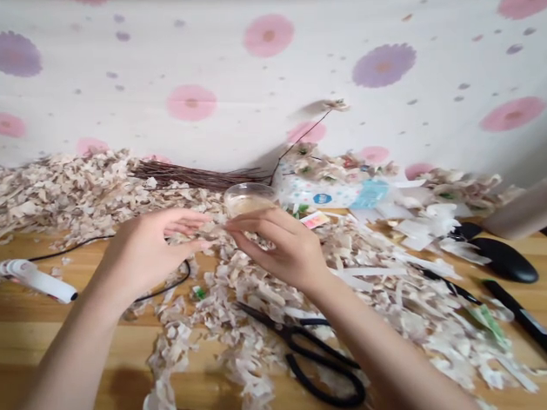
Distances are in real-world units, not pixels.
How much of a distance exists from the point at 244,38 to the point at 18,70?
38.8 centimetres

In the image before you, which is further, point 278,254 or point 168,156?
point 168,156

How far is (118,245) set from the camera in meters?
0.22

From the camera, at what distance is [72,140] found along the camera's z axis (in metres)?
0.47

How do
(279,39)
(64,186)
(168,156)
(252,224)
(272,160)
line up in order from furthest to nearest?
(272,160), (168,156), (64,186), (279,39), (252,224)

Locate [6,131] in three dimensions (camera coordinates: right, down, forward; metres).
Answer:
(-0.541, -0.188, 0.417)

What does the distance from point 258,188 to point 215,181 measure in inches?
3.79

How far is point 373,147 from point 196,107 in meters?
0.40

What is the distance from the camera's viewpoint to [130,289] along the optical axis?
0.674 feet

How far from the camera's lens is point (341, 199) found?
60.8 centimetres

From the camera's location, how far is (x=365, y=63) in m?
0.46

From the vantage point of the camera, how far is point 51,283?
328 mm

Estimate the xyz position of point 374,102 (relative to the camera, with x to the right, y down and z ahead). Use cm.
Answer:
(18.5, -25.5, 55.1)

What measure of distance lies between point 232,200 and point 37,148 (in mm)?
457

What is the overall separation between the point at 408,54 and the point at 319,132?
8.26 inches

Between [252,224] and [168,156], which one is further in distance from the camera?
[168,156]

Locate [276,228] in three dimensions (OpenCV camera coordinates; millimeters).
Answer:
(1, 27, 277)

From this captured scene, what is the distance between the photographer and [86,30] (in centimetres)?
29.7

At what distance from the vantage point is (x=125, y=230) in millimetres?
224

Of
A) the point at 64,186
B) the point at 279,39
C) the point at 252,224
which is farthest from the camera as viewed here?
the point at 64,186

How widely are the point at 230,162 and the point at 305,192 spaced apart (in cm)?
18.0

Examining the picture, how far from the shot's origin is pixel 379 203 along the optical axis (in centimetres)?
67.0

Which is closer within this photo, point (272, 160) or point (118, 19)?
point (118, 19)
